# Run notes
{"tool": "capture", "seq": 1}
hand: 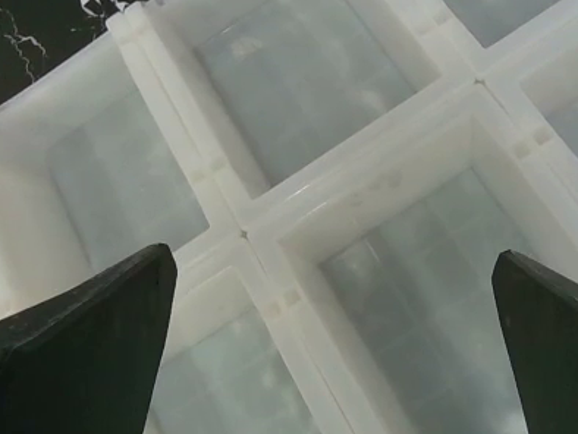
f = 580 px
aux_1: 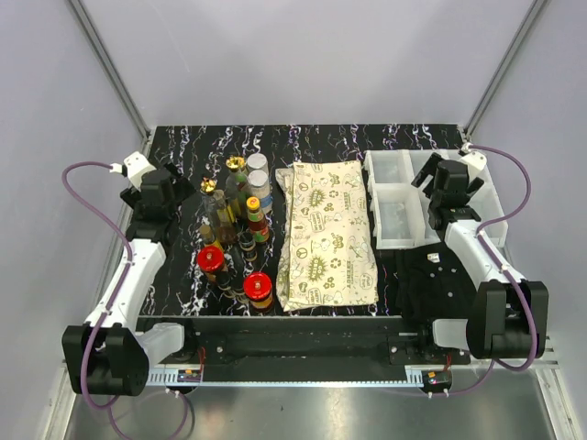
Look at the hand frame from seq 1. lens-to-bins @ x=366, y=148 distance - 24.5cm
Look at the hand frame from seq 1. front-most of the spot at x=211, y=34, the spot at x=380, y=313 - the spot at x=380, y=313
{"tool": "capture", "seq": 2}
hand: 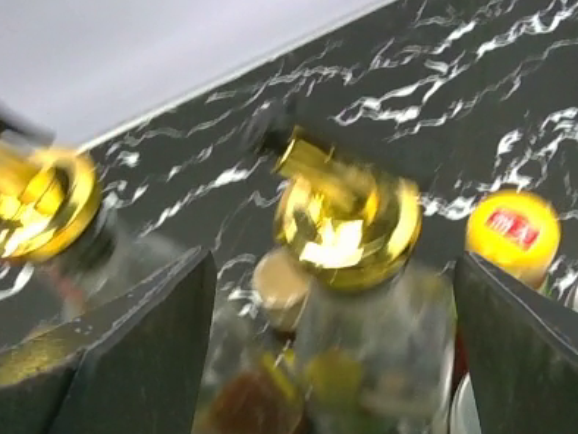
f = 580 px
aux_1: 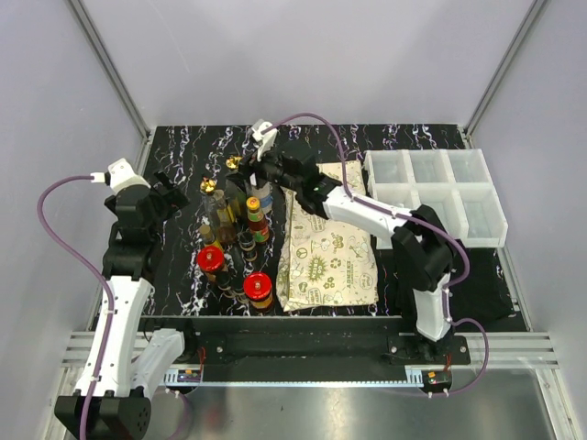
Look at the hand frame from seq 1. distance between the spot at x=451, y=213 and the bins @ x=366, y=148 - 8.4cm
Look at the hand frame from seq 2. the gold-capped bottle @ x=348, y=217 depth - 13.6cm
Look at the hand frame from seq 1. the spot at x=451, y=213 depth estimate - 30.3cm
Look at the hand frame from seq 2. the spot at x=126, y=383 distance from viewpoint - 9.3cm
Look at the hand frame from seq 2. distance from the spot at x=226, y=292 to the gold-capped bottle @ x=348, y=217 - 30.9cm
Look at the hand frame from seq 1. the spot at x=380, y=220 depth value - 30.4cm
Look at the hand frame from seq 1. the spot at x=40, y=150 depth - 38.0cm
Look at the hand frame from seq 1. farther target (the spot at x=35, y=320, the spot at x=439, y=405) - the spot at x=439, y=405
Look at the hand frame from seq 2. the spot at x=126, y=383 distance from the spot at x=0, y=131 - 8.9cm
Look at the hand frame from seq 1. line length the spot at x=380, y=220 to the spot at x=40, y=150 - 22.7cm
